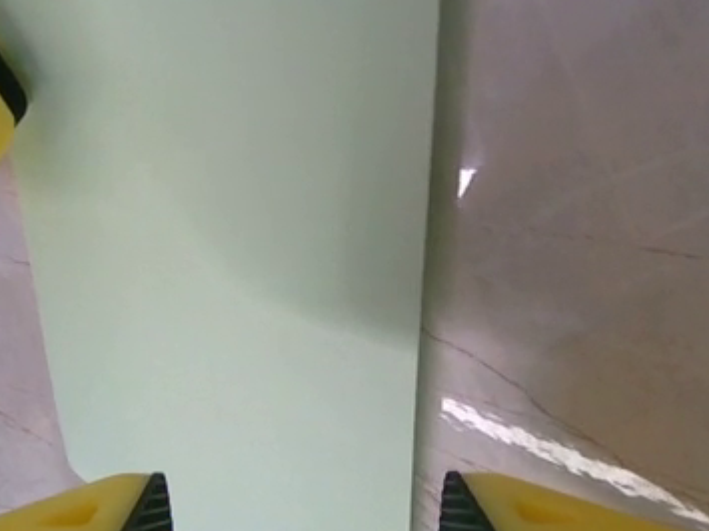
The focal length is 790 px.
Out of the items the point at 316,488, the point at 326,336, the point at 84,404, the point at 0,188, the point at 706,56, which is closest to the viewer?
the point at 706,56

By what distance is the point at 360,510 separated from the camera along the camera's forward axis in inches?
5.17

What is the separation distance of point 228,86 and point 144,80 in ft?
0.059

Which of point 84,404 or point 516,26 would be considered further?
point 84,404

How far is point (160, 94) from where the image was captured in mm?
113

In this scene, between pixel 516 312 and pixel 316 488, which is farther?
pixel 316 488

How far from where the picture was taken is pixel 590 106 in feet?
0.247

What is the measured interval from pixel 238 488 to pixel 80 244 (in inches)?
2.22

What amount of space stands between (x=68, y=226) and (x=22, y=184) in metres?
0.015

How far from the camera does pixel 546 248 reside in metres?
0.086

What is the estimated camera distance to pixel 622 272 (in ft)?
0.269

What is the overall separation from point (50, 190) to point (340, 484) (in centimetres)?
7.6

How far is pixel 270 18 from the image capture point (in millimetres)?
93

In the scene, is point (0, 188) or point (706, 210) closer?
point (706, 210)

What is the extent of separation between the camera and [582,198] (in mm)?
80

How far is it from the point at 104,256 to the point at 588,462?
92 millimetres

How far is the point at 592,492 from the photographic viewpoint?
0.098m

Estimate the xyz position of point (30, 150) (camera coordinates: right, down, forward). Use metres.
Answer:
(-0.061, -0.022, 0.144)

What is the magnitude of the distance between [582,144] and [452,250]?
0.022 meters

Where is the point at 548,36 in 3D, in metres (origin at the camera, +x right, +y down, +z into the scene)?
(0.018, -0.022, 0.074)

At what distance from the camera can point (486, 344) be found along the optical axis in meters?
0.097

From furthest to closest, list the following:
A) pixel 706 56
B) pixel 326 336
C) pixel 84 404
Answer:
pixel 84 404 → pixel 326 336 → pixel 706 56

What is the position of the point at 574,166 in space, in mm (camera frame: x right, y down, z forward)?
(22, -10, 79)
